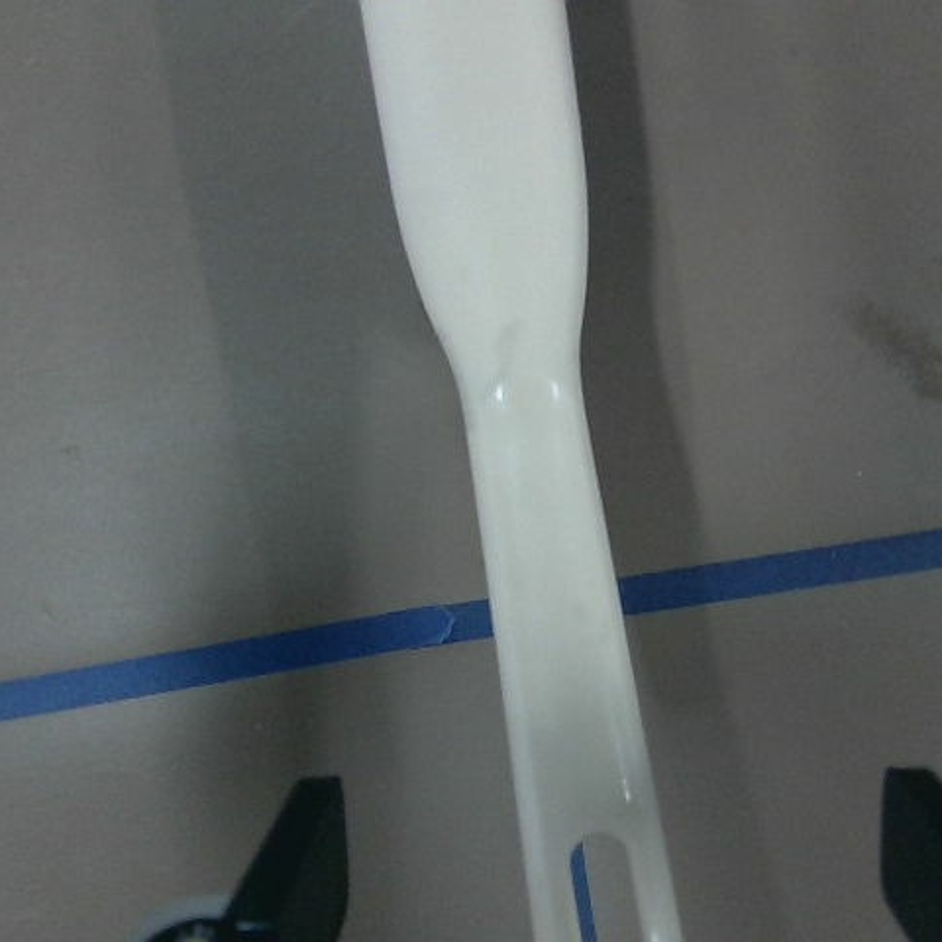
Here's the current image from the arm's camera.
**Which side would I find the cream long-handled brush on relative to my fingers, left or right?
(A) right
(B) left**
B

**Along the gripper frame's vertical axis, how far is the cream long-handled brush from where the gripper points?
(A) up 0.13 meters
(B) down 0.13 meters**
A

